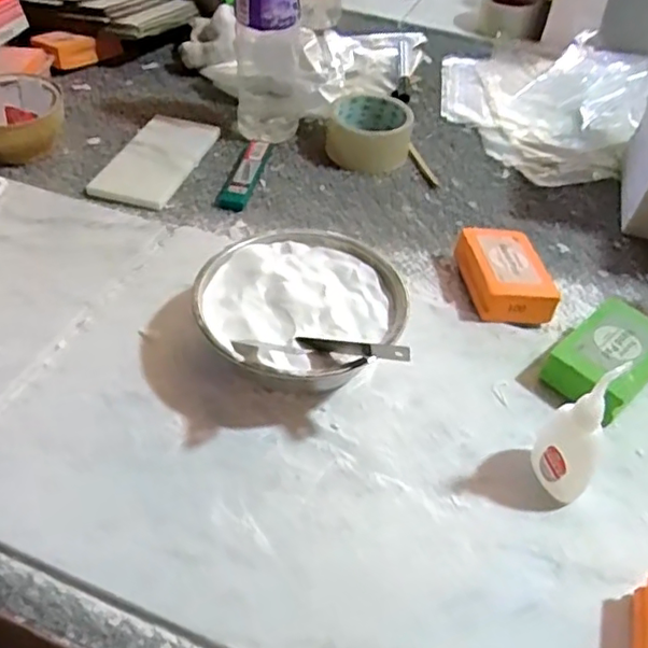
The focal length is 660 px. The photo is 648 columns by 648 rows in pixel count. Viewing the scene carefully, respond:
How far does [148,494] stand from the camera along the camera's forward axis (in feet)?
1.315

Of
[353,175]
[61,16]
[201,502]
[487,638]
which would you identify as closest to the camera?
[487,638]

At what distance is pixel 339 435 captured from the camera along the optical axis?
439 mm

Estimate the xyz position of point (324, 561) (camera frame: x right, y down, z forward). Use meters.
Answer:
(0.000, 0.137, 0.378)

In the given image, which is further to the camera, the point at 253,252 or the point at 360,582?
the point at 253,252

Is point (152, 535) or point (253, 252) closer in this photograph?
point (152, 535)

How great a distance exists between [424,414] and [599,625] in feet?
0.531

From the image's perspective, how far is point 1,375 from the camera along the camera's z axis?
455mm

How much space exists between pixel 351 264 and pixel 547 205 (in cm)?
27.8

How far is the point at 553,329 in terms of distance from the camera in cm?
53.6

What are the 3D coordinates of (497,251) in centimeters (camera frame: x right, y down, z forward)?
(14.7, -6.1, 55.5)

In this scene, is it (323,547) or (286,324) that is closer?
(323,547)

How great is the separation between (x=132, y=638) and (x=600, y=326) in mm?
374

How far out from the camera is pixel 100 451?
0.423 meters

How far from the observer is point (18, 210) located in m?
0.580

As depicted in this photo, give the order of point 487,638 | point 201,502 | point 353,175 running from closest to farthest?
1. point 487,638
2. point 201,502
3. point 353,175

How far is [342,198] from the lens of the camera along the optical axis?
0.650 meters

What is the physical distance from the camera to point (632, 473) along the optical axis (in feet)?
1.420

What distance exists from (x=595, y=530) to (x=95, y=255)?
0.427m

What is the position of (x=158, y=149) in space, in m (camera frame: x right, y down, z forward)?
(-0.167, -0.177, 0.664)

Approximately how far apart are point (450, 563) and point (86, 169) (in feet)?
1.690

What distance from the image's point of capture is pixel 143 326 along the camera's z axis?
49.6cm

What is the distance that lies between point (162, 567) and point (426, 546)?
15.3cm
